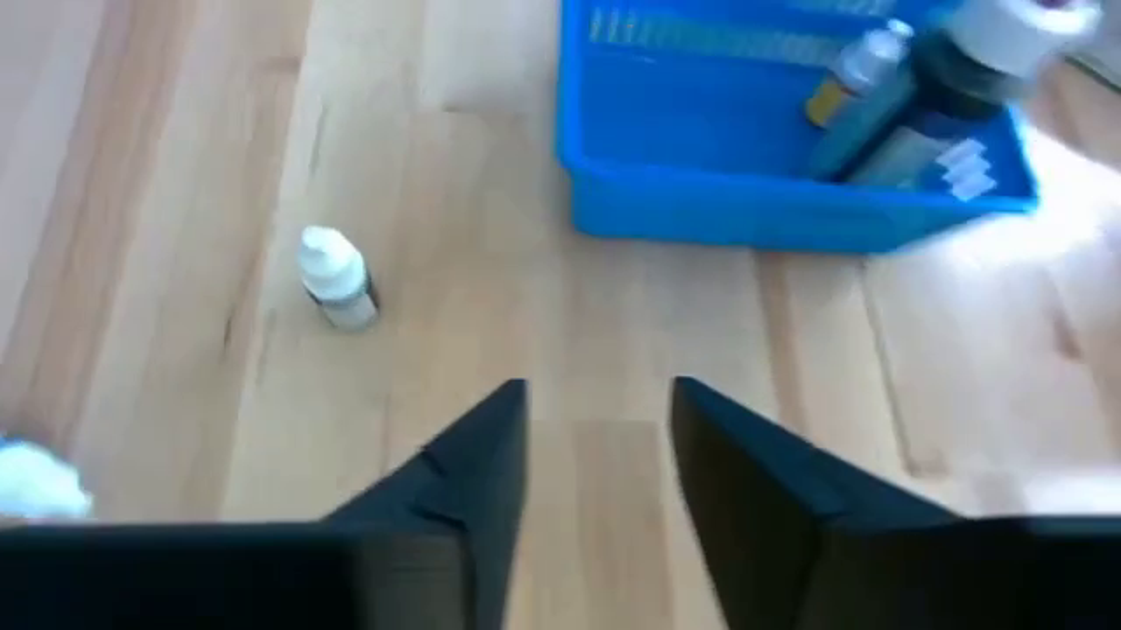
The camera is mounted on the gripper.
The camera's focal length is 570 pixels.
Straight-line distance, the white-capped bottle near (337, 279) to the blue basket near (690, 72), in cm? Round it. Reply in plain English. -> The blue basket near (690, 72) lies at a distance from the white-capped bottle near (337, 279) of about 18 centimeters.
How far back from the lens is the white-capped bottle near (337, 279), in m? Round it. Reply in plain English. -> The camera is separated from the white-capped bottle near (337, 279) by 0.16 meters.
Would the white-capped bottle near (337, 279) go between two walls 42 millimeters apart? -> yes
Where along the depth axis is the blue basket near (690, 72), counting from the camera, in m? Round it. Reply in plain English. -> From the viewpoint of this photo, the blue basket near (690, 72) is 0.25 meters away.
